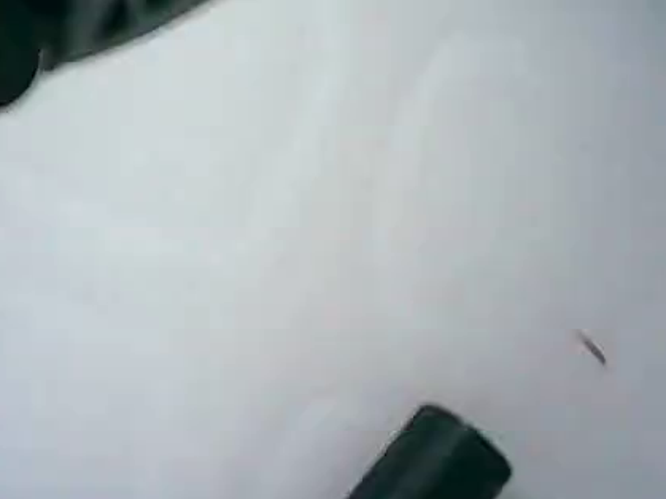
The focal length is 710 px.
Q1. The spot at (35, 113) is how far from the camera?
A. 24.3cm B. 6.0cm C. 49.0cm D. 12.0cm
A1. A

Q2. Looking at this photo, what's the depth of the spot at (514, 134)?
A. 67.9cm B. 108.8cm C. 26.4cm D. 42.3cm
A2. C

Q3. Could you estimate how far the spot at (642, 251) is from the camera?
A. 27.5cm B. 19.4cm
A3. A

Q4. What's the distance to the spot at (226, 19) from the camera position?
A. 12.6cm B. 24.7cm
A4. B

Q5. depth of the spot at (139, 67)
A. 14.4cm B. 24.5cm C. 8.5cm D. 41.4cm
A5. B

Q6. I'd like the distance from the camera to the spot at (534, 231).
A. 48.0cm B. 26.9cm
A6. B

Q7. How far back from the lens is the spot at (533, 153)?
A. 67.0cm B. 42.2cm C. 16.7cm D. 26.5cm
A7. D

